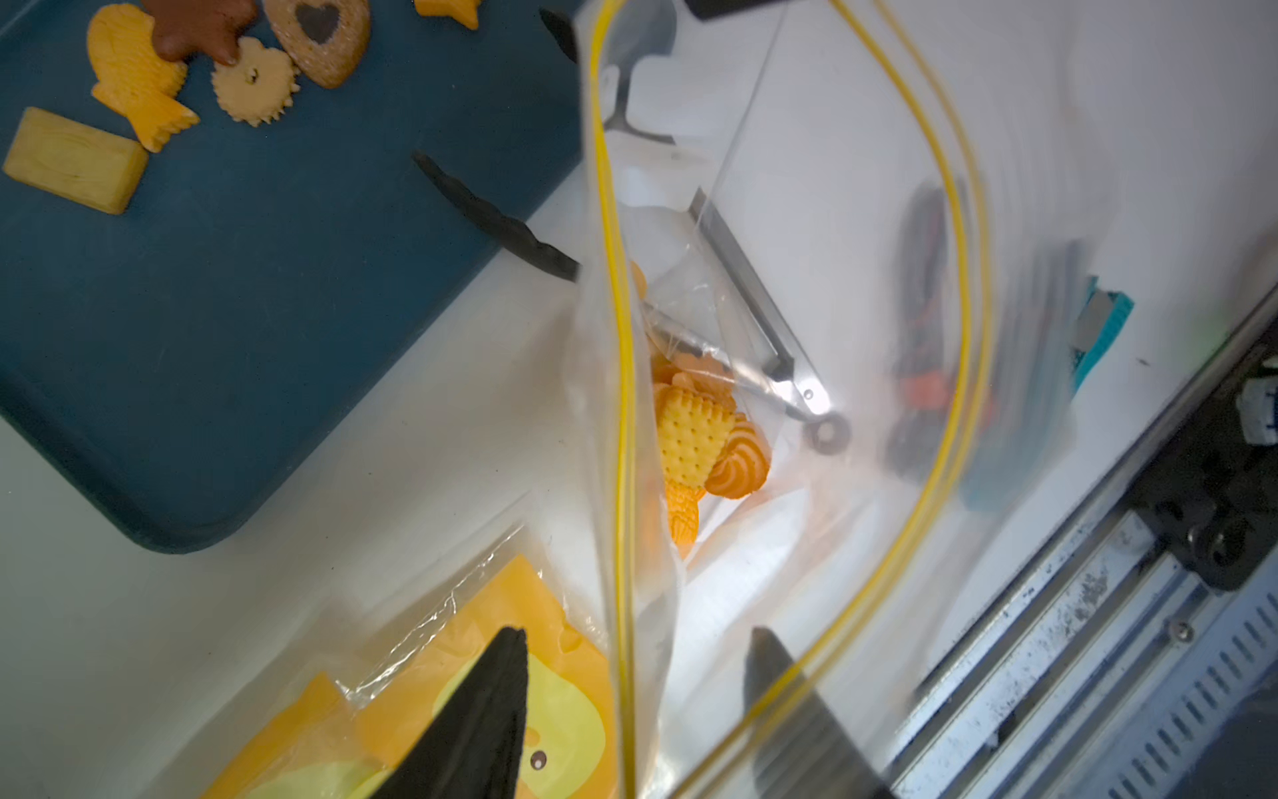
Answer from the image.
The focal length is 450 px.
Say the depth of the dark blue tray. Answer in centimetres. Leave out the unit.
22
